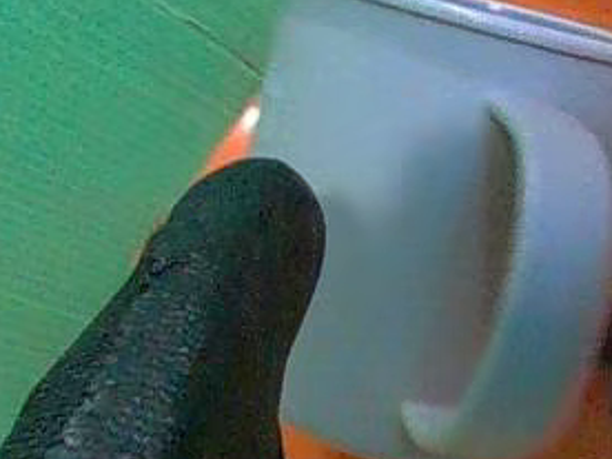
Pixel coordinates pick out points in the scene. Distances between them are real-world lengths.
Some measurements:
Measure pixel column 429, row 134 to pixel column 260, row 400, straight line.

approx. 6.9 cm

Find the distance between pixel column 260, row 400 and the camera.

approx. 7.9 cm

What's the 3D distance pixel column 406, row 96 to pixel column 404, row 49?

approx. 0.7 cm

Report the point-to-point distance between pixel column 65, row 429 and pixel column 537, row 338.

approx. 7.3 cm

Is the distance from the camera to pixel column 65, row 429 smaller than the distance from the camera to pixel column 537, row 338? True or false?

true

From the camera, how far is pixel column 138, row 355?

approx. 6.9 cm

